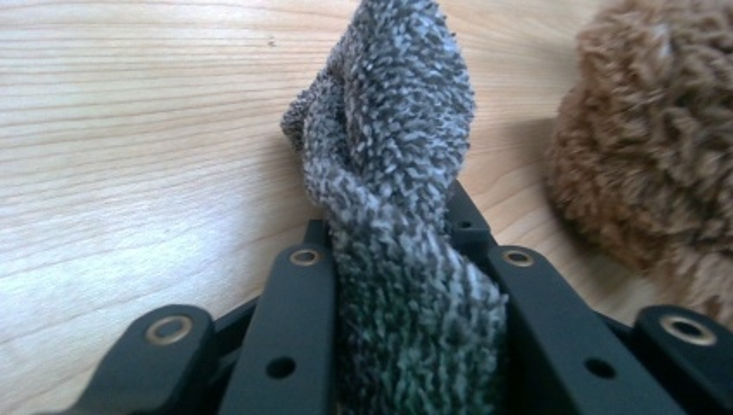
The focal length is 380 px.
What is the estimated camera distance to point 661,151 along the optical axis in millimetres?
144

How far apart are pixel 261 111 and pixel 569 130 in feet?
0.466

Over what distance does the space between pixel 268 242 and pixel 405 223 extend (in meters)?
0.067

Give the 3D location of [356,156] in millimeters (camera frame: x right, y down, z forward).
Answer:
(-2, -11, 82)

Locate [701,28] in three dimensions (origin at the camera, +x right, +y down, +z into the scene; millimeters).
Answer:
(121, -65, 136)

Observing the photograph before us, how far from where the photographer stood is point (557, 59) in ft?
0.854

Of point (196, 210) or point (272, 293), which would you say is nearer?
point (272, 293)

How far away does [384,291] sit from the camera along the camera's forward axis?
68 mm

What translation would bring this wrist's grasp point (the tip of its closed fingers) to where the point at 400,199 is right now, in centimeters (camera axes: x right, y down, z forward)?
(0.2, 0.3, -3.2)

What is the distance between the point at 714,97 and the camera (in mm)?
131

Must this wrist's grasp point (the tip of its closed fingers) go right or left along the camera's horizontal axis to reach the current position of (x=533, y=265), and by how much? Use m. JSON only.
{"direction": "right", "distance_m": 0.029}

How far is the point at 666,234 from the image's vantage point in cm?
15.0

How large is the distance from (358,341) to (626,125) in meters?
0.146

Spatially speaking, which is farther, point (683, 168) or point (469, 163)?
point (469, 163)

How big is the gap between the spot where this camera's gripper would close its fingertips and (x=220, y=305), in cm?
5.8

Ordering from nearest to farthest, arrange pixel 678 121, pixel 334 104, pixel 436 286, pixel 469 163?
pixel 436 286 → pixel 334 104 → pixel 678 121 → pixel 469 163

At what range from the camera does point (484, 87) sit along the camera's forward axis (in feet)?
0.686

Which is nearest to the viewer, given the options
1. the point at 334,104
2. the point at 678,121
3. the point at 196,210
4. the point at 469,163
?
the point at 334,104

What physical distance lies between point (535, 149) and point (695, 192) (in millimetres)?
78

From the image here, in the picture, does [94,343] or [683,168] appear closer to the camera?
[94,343]

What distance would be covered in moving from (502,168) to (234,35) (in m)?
0.137

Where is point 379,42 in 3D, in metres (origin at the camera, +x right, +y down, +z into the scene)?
(0.003, -0.036, 0.081)

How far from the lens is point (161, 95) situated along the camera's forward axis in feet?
0.417

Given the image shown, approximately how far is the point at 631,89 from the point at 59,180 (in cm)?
20.1

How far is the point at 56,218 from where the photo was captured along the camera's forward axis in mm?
102

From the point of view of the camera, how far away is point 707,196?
138mm

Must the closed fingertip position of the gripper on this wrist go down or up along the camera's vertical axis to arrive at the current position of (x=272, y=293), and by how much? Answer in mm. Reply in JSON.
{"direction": "down", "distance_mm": 20}
